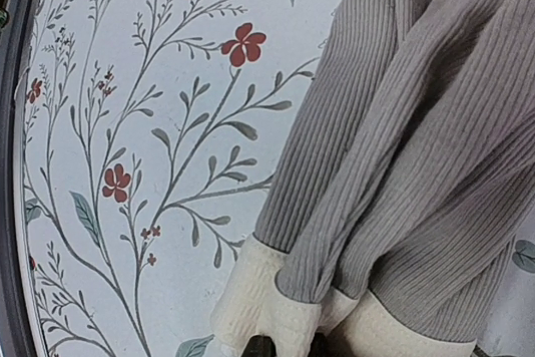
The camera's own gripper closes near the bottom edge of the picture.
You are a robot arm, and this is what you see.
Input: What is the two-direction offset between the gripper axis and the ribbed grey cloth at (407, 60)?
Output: 1.5 in right, 3.0 in up
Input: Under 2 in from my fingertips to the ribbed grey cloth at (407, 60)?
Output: no
